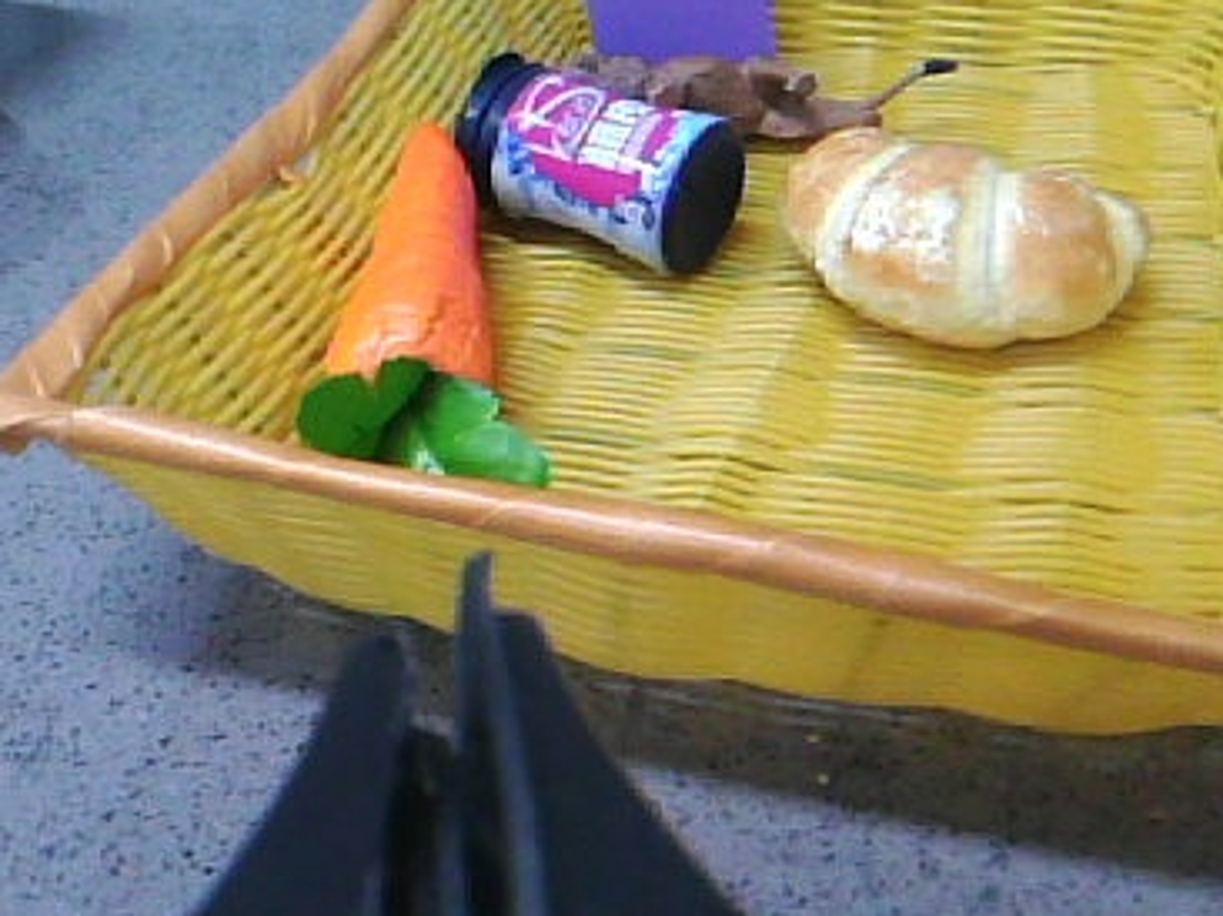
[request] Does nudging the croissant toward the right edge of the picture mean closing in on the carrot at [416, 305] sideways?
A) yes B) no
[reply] B
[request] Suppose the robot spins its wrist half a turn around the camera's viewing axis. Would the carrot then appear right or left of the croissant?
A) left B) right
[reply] B
